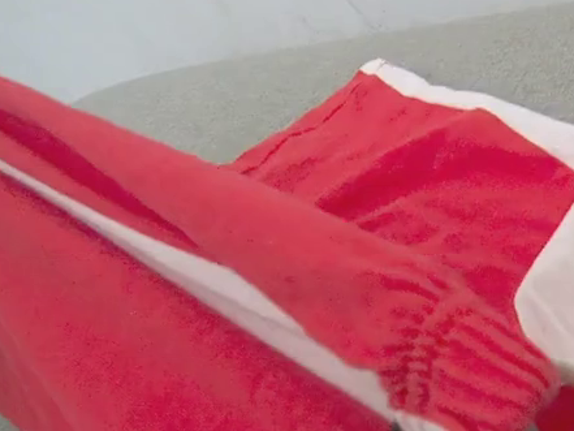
closest to cam between the surface at (18, 281) and the surface at (143, 54)? Format: JSON
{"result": "surface at (18, 281)"}
Compare the depth of the surface at (406, 212) and the surface at (73, 146); which is closer to the camera? Format: JSON
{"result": "surface at (73, 146)"}
Tell me the distance from the viewpoint to the surface at (506, 141). Use centimetres. Format: JSON
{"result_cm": 25.4}
Is the surface at (311, 30) less than 200 cm from the camera? Format: JSON
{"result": true}
What's the depth of the surface at (549, 169) in this frame (centimetres)? Format: JSON
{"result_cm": 23.6}
